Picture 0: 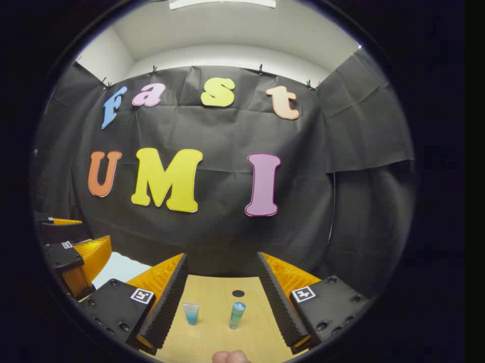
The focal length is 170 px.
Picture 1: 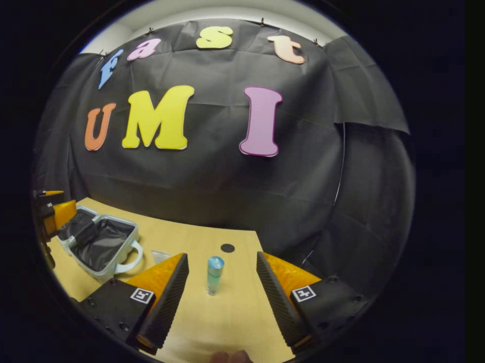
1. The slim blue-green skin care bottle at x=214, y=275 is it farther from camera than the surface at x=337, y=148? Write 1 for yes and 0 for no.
0
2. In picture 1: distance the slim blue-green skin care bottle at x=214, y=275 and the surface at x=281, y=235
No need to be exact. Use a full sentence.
A straight line from the slim blue-green skin care bottle at x=214, y=275 to the surface at x=281, y=235 would be 59cm long.
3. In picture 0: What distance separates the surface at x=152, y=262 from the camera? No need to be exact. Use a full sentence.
The camera is separated from the surface at x=152, y=262 by 67cm.
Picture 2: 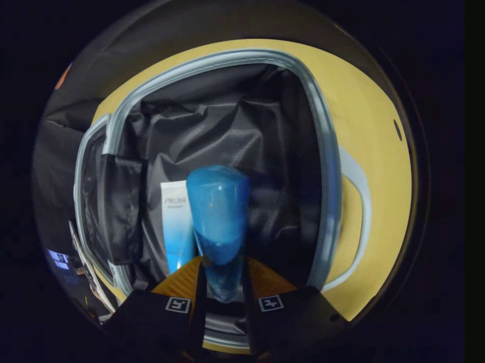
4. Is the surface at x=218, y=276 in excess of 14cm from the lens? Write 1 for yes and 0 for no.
0
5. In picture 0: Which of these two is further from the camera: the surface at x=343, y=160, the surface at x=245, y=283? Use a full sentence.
Between the surface at x=343, y=160 and the surface at x=245, y=283, the greater distance from the camera belongs to the surface at x=343, y=160.
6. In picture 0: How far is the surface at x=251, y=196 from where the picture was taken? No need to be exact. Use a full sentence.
The camera sees the surface at x=251, y=196 at a depth of 75cm.
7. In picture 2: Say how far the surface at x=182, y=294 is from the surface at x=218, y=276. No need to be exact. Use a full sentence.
A straight line from the surface at x=182, y=294 to the surface at x=218, y=276 would be 4cm long.
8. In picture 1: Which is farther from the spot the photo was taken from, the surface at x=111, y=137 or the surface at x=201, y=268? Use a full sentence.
Of the surface at x=111, y=137 and the surface at x=201, y=268, the one with the larger depth is the surface at x=111, y=137.
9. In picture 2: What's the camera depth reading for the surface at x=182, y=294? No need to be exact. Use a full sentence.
The distance from the camera to the surface at x=182, y=294 is 7cm.
